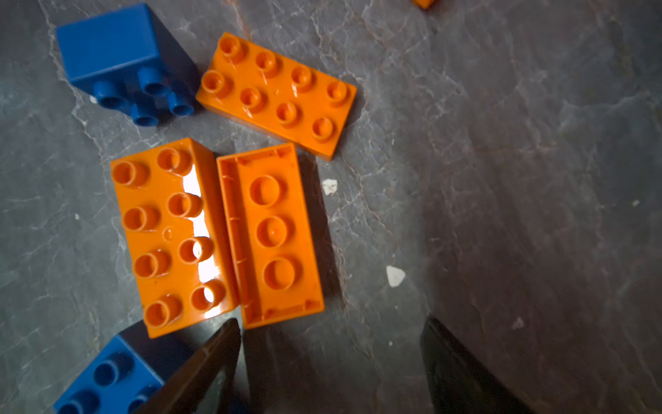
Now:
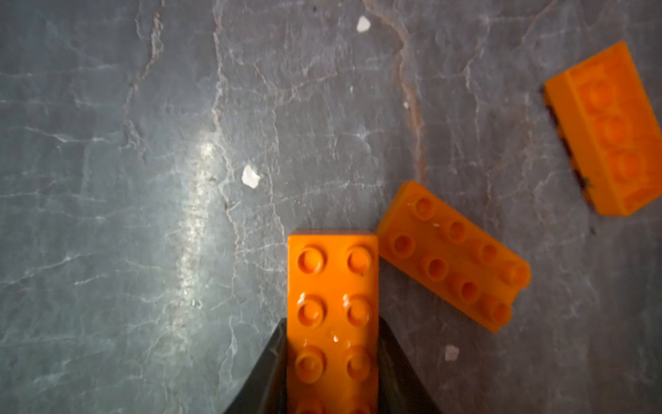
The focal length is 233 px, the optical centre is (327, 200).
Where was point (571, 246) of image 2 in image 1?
[417, 51]
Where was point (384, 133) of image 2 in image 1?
[204, 18]
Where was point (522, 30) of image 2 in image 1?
out of view
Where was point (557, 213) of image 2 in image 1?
[392, 26]
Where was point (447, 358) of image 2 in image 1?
[327, 192]
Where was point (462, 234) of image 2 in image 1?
[284, 64]
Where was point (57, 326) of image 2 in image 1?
out of view
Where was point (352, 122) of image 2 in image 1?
[172, 19]
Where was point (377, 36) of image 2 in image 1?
out of view
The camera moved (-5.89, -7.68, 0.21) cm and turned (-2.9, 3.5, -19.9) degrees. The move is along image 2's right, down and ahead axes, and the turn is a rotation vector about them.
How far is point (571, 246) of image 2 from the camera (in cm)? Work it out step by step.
Match in image 1: (417, 51)
Lens distortion: small, but non-square pixels can throw off triangulation
Depth by eye ≈ 11.2 cm
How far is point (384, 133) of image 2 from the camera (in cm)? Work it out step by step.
Match in image 1: (204, 18)
Lens distortion: small, but non-square pixels can throw off triangulation
Depth by eye ≈ 10.3 cm
